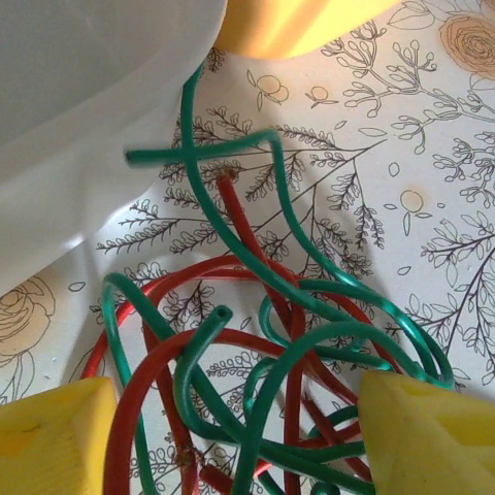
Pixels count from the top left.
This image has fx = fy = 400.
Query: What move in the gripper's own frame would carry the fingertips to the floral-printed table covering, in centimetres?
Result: 7.3 right, 4.8 up, 9.7 forward
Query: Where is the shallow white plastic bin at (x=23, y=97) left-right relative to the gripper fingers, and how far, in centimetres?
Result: 7.1 left
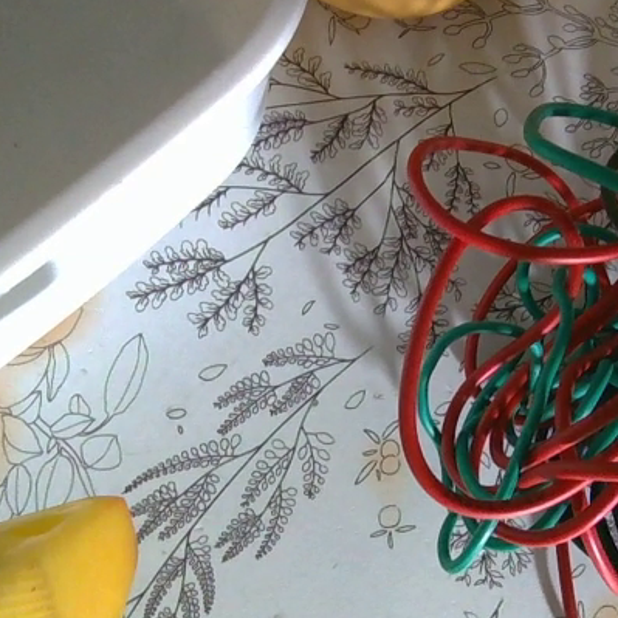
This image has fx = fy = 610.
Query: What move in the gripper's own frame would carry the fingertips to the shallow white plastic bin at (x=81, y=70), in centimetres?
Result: 8.4 left, 5.8 up, 10.0 forward
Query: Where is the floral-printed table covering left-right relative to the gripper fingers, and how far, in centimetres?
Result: 4.5 left
